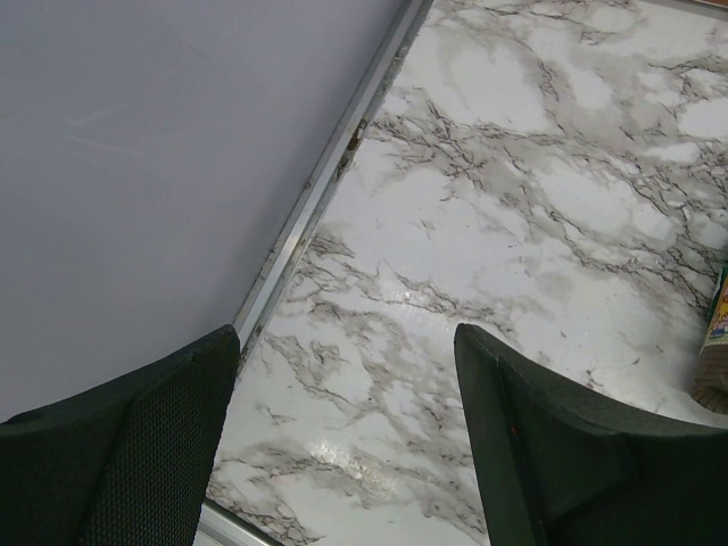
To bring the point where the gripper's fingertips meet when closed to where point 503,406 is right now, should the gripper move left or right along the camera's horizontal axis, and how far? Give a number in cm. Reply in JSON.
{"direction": "right", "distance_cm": 3.8}

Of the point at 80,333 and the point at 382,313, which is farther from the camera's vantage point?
the point at 382,313

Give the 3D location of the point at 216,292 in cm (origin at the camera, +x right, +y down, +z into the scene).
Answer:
(-11.9, 1.1, 34.9)

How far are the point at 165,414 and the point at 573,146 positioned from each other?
0.380 meters

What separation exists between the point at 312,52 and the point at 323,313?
7.86 inches

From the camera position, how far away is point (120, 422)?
0.076 metres

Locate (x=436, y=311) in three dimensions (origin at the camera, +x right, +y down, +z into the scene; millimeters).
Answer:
(55, 26, 361)

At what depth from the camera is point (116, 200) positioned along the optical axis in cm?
21.8

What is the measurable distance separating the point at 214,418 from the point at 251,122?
22.4 centimetres

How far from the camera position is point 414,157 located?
0.390m

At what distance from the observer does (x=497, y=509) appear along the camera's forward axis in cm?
10.4

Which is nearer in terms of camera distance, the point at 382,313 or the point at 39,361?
the point at 39,361

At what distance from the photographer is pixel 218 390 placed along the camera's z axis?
0.128 metres

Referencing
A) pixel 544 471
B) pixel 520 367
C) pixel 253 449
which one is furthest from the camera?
pixel 253 449

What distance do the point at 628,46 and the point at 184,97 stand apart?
0.374 meters

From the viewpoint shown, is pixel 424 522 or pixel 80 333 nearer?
pixel 80 333

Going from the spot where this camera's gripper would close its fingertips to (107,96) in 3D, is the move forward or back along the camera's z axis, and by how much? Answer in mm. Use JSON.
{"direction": "forward", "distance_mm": 39}

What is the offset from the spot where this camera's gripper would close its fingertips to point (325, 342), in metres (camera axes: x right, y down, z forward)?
(-0.028, 0.034, 0.218)

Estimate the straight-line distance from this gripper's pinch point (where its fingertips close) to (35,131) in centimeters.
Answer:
14.2

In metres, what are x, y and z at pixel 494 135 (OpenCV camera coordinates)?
(0.109, -0.124, 0.384)

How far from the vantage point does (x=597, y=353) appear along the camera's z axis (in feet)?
1.109

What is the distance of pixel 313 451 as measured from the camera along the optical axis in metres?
0.352

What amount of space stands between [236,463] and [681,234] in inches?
15.69

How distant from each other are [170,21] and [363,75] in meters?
0.250

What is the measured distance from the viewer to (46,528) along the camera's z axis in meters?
0.062

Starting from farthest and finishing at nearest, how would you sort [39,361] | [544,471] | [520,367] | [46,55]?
[39,361]
[46,55]
[520,367]
[544,471]

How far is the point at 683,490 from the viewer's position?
49 mm
